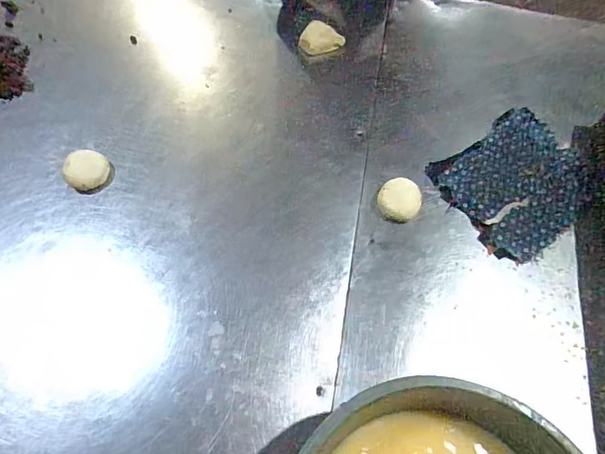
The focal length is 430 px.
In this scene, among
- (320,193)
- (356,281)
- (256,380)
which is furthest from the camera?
(320,193)

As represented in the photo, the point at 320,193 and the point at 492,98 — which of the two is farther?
the point at 492,98

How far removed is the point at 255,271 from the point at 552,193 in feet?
1.566

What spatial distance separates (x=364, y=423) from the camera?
1.513 feet

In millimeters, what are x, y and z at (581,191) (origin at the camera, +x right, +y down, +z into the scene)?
(436, -56, 680)

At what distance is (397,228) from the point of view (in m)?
0.656

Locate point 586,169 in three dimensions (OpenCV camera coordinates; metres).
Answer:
(0.456, -0.093, 0.697)

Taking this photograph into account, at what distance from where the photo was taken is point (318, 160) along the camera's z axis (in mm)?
720

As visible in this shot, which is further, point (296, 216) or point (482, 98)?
point (482, 98)

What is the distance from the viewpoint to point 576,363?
0.568m

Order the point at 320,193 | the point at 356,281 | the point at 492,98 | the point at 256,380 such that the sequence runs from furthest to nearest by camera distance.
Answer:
the point at 492,98 → the point at 320,193 → the point at 356,281 → the point at 256,380

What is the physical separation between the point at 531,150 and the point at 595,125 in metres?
0.127

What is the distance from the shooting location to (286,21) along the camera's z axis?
862 millimetres

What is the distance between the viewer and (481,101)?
78.3 centimetres

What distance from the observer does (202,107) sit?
0.765 m

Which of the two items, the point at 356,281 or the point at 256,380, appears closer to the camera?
the point at 256,380

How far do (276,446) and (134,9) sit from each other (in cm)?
85.5

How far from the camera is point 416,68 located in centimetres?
82.0

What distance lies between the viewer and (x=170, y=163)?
2.299ft

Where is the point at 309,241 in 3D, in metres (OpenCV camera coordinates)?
(0.010, 0.022, 0.645)

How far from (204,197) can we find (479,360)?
0.453 meters

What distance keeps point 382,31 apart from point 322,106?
20.8 centimetres

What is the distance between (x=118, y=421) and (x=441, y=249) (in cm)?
48.4
